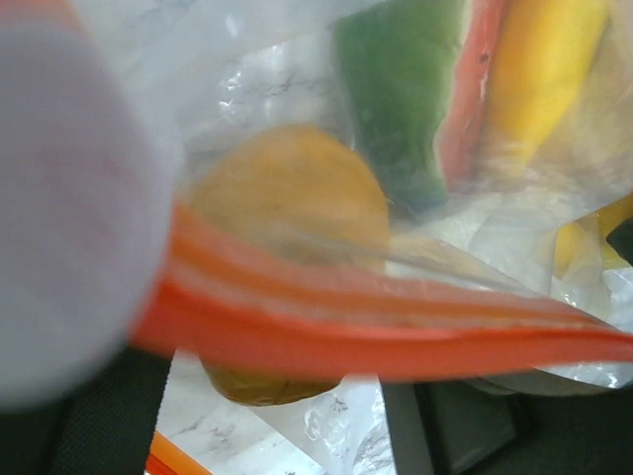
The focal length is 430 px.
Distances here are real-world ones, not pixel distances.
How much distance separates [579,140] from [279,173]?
0.367ft

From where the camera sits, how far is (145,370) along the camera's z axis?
0.109 m

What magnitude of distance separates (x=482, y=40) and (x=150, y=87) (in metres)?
0.106

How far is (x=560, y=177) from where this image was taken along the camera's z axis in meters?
0.168

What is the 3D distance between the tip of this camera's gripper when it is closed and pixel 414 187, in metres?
0.065

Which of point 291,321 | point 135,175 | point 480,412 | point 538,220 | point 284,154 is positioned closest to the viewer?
point 480,412

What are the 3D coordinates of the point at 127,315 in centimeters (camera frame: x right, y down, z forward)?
(-4.6, 1.9, 10.1)

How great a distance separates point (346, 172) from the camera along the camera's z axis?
0.153 meters

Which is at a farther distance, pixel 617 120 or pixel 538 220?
pixel 538 220

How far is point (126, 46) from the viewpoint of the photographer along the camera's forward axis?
0.375 ft

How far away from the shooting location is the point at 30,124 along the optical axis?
0.107 metres

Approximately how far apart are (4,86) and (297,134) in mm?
83

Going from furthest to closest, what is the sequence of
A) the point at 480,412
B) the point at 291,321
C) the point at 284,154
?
the point at 284,154
the point at 291,321
the point at 480,412

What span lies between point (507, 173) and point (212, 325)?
0.128 metres

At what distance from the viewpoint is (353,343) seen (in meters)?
0.100

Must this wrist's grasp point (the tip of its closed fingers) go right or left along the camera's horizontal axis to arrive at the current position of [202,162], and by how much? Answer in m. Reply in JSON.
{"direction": "left", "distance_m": 0.022}

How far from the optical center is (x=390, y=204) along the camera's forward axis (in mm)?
162

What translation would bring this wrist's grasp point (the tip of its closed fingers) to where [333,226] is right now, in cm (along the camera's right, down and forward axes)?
(2.0, -2.4, 0.2)

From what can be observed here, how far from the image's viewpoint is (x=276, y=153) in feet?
0.468

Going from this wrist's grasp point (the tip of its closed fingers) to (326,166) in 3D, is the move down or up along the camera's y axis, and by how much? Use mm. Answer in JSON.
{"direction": "up", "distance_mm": 45}

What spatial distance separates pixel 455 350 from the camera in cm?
9.0

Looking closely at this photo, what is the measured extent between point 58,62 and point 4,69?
0.041 feet

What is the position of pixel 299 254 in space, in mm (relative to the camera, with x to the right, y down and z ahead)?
(-6, 6, 140)

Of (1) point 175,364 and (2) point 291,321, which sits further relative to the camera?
(1) point 175,364

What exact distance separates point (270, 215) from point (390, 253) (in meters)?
0.052

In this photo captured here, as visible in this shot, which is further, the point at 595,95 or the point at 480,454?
the point at 595,95

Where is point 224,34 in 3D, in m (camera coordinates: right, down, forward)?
(-0.027, -0.059, 0.124)
